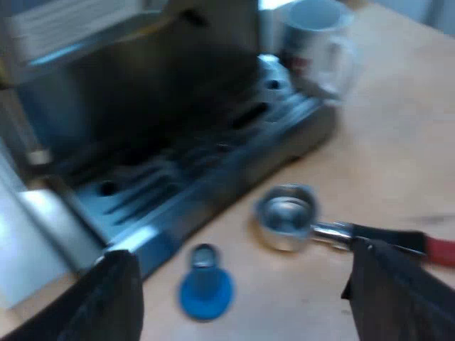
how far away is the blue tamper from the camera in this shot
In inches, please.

13.8 in.

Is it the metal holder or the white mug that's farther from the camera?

The white mug.

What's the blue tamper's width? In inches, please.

1.9 in.

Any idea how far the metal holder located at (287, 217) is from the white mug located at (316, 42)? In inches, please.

8.7 in.

